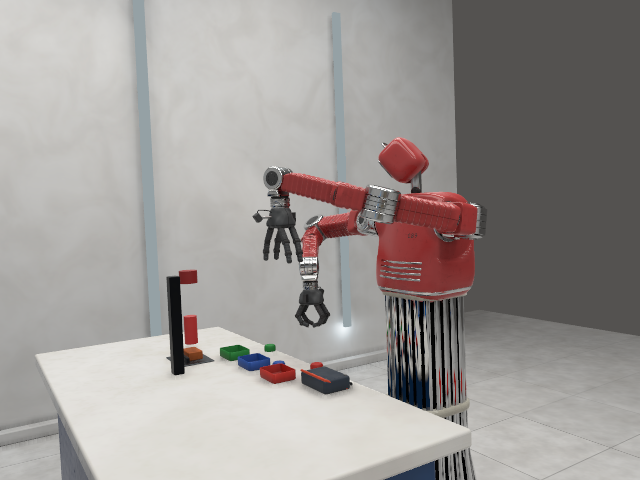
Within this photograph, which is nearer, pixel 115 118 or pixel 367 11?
pixel 115 118

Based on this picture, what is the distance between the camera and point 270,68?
426.4 centimetres

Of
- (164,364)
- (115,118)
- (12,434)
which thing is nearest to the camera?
(164,364)

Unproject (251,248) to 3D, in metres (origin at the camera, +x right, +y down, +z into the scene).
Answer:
(-0.524, 0.065, 4.211)

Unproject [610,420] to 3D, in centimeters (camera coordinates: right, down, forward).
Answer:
(175.5, 109.0, 332.3)

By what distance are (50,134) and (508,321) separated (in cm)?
501.8

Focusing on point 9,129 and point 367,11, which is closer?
point 9,129

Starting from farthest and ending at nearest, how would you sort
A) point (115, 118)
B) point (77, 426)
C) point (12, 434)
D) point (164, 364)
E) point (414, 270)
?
point (115, 118), point (12, 434), point (164, 364), point (414, 270), point (77, 426)

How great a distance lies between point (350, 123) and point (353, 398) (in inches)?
131.80

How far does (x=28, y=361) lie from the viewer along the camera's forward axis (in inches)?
134.39

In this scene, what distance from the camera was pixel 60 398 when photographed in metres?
1.788

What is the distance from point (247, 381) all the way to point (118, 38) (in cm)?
276.4

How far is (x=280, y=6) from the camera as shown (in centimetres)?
429.9

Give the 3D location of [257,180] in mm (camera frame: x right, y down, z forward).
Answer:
(-480, -457, 4226)

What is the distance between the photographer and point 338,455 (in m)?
1.292

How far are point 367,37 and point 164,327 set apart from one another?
2943 millimetres

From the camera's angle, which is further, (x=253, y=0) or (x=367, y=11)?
(x=367, y=11)

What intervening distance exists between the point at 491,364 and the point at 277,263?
77.92 inches

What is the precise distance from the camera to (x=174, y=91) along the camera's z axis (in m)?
3.866

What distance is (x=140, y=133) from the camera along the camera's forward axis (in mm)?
3686

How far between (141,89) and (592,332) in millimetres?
4804

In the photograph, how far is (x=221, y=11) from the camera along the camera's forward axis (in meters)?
4.040

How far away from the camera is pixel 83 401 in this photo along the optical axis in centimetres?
175.0
